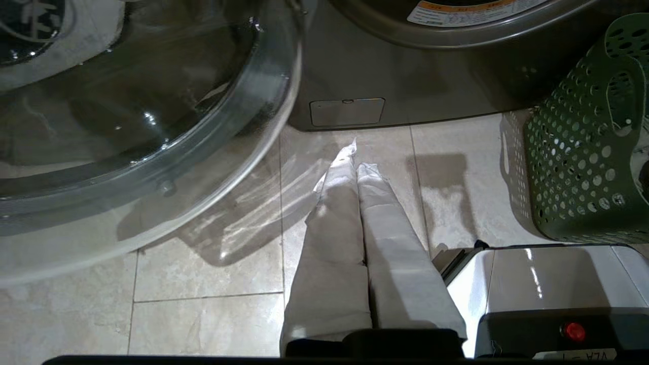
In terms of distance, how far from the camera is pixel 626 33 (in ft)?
1.90

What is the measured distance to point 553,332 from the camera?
0.45 m

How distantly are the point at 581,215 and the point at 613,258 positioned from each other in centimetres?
11.2

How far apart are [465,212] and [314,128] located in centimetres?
40.5

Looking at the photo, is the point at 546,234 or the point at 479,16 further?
the point at 546,234

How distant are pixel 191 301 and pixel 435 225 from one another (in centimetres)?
56.3

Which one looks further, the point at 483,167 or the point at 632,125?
the point at 483,167

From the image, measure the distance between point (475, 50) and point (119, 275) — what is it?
858 millimetres

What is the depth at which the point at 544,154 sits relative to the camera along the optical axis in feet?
2.33

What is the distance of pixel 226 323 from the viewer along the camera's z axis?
2.267 feet

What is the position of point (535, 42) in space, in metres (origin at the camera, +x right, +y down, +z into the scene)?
(0.377, -0.257, 0.583)

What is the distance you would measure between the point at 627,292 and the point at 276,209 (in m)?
0.63

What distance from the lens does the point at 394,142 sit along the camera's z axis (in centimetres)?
81.5

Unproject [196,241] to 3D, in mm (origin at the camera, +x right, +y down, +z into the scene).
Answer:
(-292, 125, 745)

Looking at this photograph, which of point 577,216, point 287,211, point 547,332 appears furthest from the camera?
point 287,211

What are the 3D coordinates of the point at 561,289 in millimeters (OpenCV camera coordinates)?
(342, 149, 471)

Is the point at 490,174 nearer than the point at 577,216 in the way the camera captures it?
No

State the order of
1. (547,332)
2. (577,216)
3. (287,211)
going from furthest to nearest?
(287,211) → (577,216) → (547,332)

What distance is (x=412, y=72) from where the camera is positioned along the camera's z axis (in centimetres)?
61.9

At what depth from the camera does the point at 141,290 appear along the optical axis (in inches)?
28.11

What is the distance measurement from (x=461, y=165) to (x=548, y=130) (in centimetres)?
19.0

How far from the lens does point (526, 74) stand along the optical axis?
0.68 metres

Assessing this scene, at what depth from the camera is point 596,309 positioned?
46.3 centimetres
